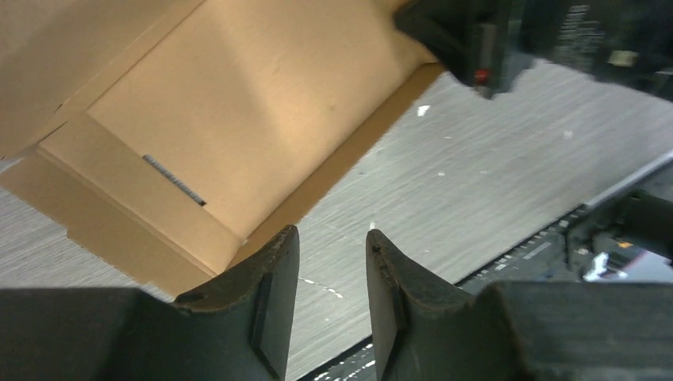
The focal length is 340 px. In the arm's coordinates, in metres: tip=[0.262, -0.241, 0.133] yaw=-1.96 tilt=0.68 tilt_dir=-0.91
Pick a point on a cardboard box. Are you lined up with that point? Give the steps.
Cardboard box: at (267, 91)
Going straight down, the gripper lands at: (273, 174)
Offset right in the image ≈ -0.001 m
Offset up in the image ≈ 0.059 m
Image right, in the arm's axes = (cos(yaw), sin(yaw)) = (cos(-1.96), sin(-1.96)) = (-0.379, -0.925)
Image up, in the arm's axes = (-sin(yaw), cos(yaw)) = (0.925, -0.379)
Move = offset right × image right + offset up × image up = -0.001 × (-0.379, -0.925) + 0.059 × (0.925, -0.379) = (0.055, -0.021) m
New position = tip + move = (0.262, -0.241) + (0.055, -0.021) = (0.317, -0.262) m
Length of the move = √(0.055² + (-0.021)²) = 0.059 m
Lined up (within 0.02 m)? 0.059 ≥ 0.02, so no
